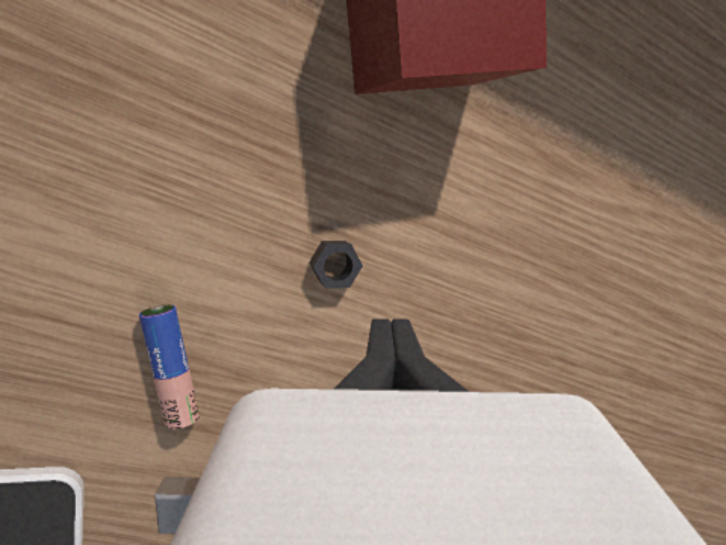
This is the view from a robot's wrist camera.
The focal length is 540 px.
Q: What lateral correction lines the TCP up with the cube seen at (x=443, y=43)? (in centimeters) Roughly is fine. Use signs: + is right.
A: +2
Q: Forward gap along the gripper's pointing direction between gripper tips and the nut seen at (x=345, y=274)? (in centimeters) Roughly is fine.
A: 7
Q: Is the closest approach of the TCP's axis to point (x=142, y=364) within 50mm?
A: nope
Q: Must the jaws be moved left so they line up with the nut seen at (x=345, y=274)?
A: yep
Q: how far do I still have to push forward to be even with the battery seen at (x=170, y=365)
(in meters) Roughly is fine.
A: 0.04
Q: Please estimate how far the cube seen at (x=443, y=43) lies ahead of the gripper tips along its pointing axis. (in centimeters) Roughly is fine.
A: 4
